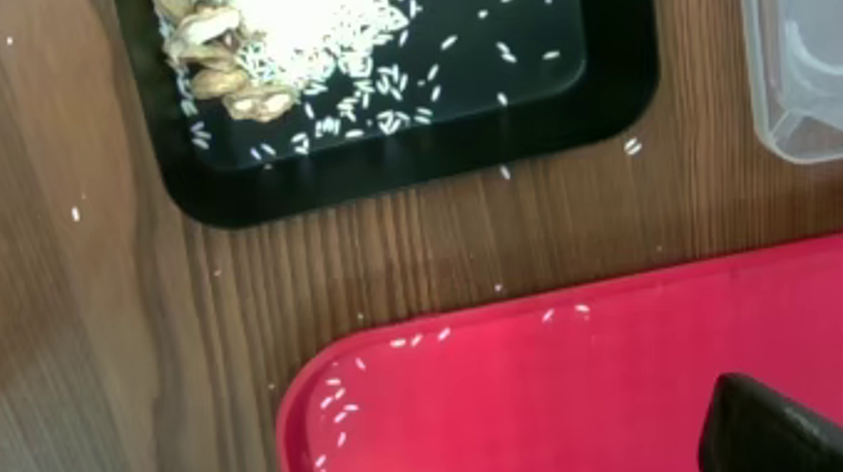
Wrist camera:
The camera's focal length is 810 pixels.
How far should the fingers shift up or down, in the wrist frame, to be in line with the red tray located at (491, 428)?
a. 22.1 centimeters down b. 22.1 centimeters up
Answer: a
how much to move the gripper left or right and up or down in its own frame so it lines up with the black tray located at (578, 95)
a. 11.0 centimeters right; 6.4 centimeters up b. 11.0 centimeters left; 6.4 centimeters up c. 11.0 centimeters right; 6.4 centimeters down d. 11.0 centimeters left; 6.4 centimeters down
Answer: c
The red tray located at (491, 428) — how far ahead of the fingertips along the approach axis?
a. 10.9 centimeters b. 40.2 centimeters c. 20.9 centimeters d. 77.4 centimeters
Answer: c
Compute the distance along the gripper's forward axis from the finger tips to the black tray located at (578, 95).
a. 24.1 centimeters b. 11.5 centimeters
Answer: a
